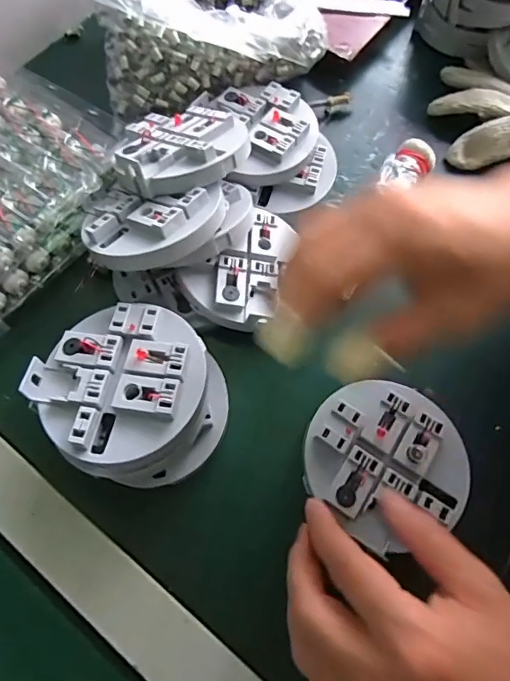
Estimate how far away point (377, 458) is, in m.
0.297
